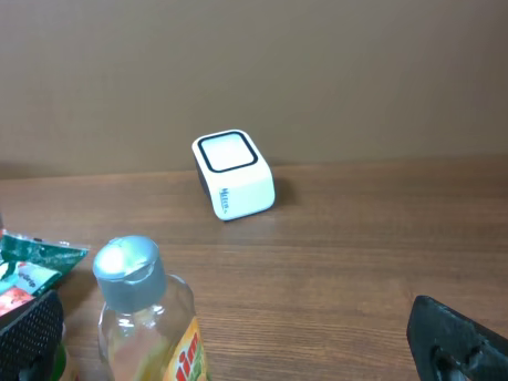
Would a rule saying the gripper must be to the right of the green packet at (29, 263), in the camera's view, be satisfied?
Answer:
yes
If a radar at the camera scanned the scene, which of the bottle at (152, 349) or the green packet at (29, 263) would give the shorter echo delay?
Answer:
the bottle
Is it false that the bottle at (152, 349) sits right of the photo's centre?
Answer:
yes
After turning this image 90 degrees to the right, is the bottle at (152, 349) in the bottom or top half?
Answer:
top
